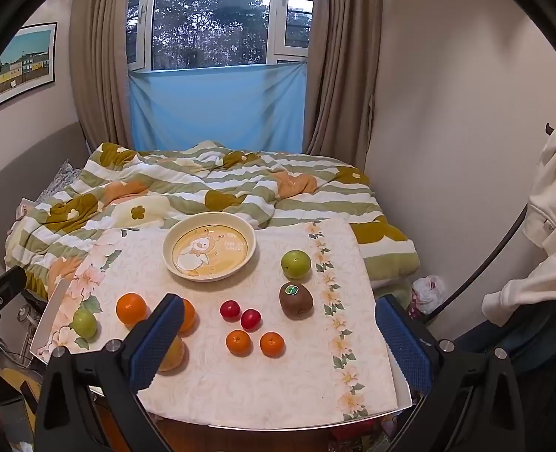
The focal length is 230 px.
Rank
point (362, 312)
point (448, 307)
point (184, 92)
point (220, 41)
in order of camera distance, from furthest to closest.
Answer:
point (184, 92), point (220, 41), point (448, 307), point (362, 312)

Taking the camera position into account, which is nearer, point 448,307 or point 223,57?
point 448,307

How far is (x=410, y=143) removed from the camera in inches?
36.11

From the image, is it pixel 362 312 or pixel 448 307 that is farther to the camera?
pixel 448 307

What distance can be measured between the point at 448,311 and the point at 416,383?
87.9 centimetres

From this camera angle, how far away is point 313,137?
58.41 inches

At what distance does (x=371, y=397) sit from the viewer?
23.9 centimetres

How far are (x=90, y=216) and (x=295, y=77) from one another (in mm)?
1508

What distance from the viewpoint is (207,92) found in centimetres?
134.8

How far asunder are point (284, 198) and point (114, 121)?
1.37 meters

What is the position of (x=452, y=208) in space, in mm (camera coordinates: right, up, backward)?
(654, 72, -670)

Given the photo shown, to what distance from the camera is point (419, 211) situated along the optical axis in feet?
2.90

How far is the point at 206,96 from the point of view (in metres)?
1.37

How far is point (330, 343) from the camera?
12.71 inches

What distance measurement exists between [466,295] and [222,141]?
1708mm

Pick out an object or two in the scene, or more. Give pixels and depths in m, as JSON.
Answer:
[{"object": "quilted bed", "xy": [92, 198], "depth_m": 0.846}, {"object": "cream plate", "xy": [176, 260], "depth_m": 0.434}]

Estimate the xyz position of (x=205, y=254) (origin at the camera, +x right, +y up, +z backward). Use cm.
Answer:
(-15.1, -5.8, -45.6)

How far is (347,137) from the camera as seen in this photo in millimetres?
1457
